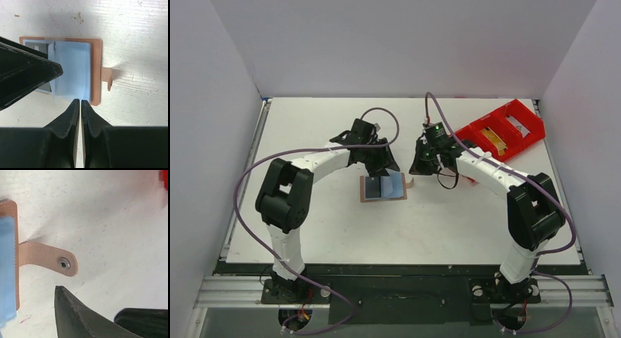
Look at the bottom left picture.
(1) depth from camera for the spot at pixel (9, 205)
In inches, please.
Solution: 7.2 inches
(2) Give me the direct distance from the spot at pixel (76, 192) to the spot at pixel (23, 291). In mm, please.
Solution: 100 millimetres
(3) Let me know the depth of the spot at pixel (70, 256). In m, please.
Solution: 0.201 metres
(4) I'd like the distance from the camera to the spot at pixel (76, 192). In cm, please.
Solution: 23.6 centimetres
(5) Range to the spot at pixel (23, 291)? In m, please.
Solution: 0.241 metres
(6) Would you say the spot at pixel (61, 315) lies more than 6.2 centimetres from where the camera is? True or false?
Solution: true
